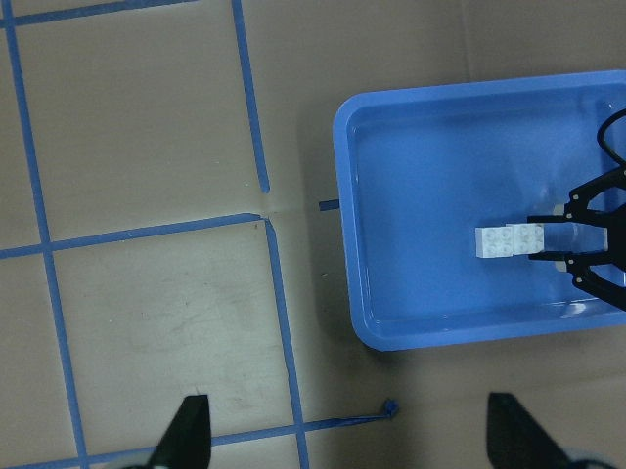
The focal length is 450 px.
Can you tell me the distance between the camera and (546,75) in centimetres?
46.4

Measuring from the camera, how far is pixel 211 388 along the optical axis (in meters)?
0.500

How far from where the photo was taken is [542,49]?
493mm

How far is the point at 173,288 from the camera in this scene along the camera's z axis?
0.495 m

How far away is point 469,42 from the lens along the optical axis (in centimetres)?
49.2

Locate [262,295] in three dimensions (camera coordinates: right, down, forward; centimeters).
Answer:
(-6.0, 6.8, 49.8)

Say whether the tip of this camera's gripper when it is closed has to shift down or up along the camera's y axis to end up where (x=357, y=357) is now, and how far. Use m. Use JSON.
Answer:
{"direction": "down", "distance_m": 0.079}

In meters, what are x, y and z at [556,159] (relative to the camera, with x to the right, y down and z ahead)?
(0.263, -0.082, 0.498)

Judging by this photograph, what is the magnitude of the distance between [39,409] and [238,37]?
0.463m

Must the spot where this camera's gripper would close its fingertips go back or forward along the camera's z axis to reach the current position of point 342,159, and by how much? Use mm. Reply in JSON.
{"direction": "forward", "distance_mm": 301}

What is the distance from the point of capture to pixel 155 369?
1.634 ft

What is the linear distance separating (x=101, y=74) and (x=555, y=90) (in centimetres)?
48.0

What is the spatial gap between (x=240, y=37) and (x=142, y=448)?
18.29 inches

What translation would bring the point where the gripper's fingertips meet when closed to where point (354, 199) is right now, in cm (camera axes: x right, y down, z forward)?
(2.7, -9.4, 31.0)

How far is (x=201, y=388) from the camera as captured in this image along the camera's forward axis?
1.641 ft

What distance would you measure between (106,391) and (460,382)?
0.393m

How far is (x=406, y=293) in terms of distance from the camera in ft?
1.638

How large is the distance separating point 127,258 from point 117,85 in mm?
187

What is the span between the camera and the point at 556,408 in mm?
510

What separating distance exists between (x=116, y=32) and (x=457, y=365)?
0.520 meters

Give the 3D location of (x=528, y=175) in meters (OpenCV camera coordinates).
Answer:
(0.233, -0.064, 0.497)

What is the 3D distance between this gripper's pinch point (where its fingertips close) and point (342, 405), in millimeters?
369

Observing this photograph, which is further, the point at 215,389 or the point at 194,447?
the point at 215,389

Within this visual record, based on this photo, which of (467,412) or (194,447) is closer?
(194,447)

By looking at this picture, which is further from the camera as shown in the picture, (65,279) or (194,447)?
(65,279)
